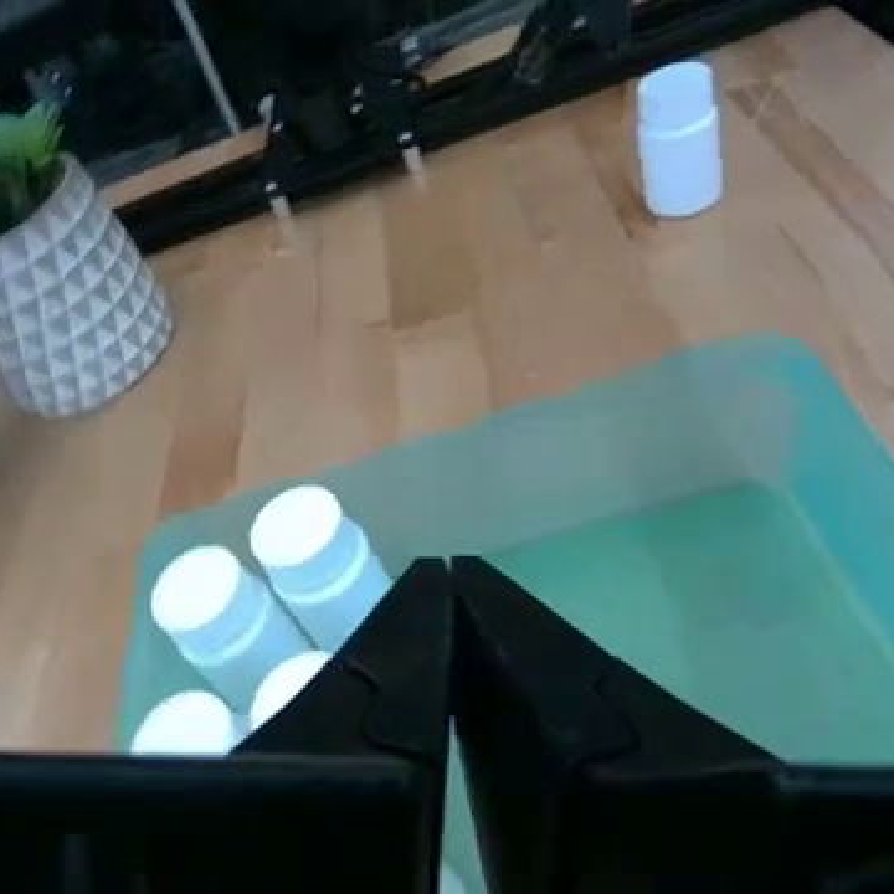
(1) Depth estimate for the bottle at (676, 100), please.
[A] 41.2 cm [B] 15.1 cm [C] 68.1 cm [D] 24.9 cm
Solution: [A] 41.2 cm
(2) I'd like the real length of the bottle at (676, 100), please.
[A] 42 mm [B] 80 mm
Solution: [B] 80 mm
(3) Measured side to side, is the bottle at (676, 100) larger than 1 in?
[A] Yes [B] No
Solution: [A] Yes
